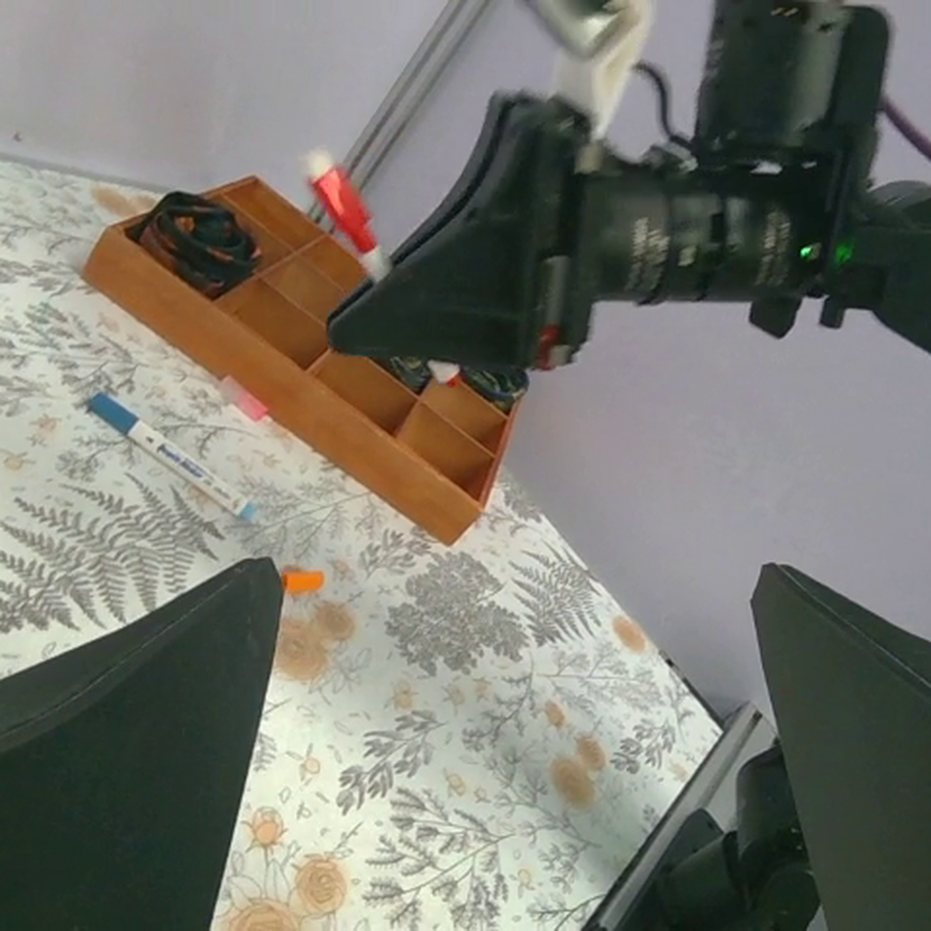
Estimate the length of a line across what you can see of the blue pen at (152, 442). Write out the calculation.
Physical size ≈ 12.4 cm
Edge pixels: (93, 398), (253, 518)
Apparent size = √((253 - 93)² + (518 - 398)²) = 200 px
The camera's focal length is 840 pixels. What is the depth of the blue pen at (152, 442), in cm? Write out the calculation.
Depth = focal length · physical size / apparent size = 840 · 12.4 / 200 = 52.1 cm
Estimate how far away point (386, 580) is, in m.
0.604
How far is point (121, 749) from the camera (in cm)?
9.1
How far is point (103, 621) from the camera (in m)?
0.430
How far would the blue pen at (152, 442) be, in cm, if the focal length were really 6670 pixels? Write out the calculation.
Depth = focal length · physical size / apparent size = 6670 · 12.4 / 200 = 413.5 cm
